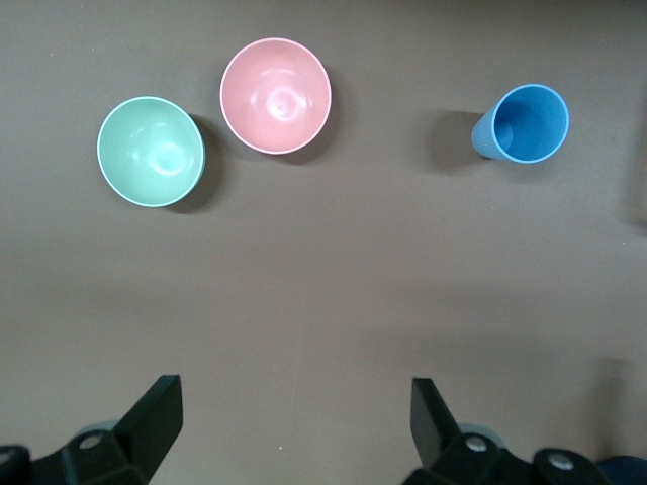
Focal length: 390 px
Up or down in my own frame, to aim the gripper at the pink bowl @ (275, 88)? up
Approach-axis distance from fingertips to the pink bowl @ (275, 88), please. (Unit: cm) 37.6
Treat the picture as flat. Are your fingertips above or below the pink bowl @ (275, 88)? below
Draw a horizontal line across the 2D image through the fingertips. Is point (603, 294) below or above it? above
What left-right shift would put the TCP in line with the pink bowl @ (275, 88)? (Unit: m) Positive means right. -0.052
